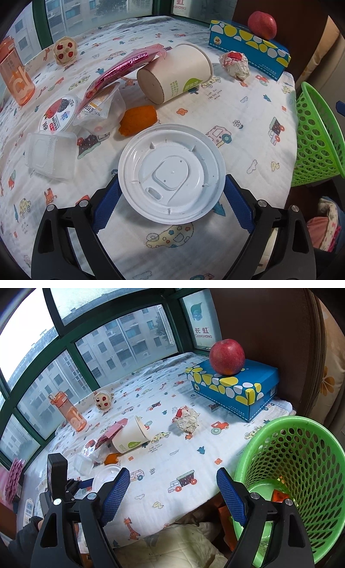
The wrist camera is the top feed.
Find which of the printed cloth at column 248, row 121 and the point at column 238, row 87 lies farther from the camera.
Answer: The point at column 238, row 87.
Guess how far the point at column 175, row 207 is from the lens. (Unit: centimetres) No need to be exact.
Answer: ~10 cm.
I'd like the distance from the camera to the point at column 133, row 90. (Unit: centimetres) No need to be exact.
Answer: ~19 cm.
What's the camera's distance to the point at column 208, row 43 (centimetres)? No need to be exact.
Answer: ~31 cm.
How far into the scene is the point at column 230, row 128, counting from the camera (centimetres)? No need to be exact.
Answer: ~16 cm.
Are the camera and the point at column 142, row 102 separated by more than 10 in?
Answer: No.
